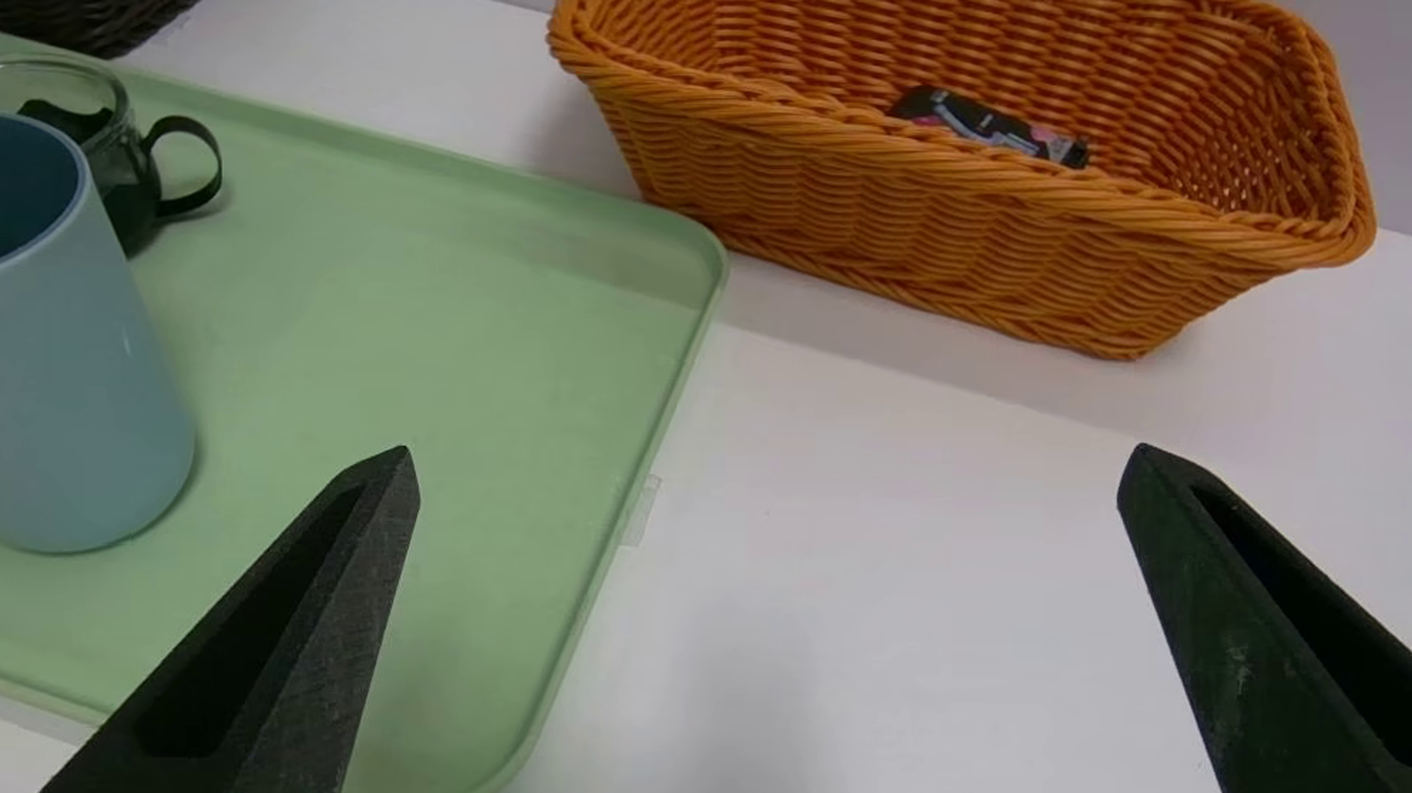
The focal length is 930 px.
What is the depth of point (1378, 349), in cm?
40.4
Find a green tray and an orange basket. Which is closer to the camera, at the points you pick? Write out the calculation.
Green tray: at (415, 298), depth ≈ 35.5 cm
Orange basket: at (782, 148), depth ≈ 32.0 cm
Depths: 32.0 < 35.5
Closer: orange basket
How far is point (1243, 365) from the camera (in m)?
0.388
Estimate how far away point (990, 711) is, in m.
0.276
